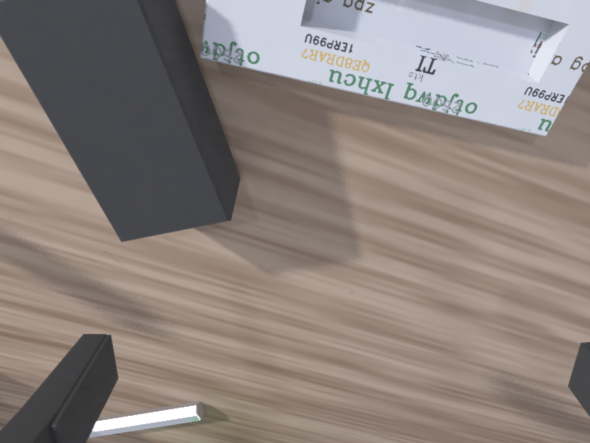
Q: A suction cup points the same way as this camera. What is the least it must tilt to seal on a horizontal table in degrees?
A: approx. 36 degrees
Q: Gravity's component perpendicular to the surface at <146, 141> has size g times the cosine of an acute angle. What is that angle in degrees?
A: approx. 0 degrees
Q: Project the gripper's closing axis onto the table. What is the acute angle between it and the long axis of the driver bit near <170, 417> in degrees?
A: approx. 17 degrees
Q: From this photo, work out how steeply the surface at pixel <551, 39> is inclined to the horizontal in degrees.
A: approx. 90 degrees
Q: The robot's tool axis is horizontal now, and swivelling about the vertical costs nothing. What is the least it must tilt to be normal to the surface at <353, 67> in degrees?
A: approx. 90 degrees
